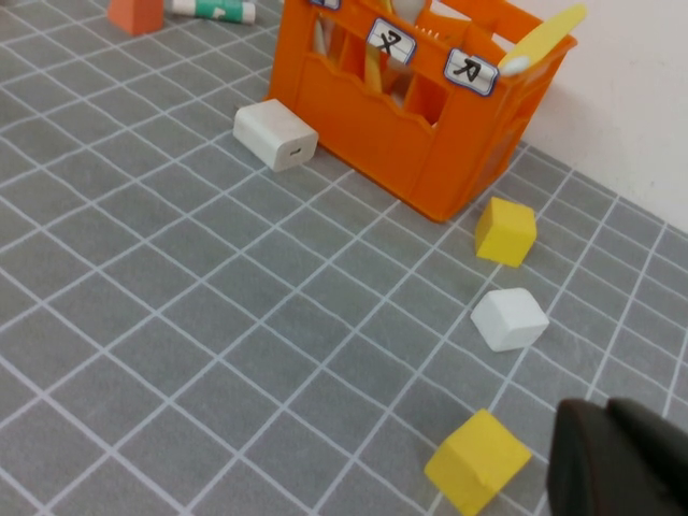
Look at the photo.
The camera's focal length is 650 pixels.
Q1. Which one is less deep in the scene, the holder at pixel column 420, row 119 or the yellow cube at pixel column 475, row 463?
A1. yellow cube

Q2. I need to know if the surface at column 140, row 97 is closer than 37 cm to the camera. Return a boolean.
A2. False

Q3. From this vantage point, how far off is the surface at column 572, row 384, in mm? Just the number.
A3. 435

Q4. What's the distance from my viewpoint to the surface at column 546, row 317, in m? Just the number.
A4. 0.43

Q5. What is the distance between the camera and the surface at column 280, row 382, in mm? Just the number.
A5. 376

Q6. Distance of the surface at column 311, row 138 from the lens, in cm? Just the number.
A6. 53

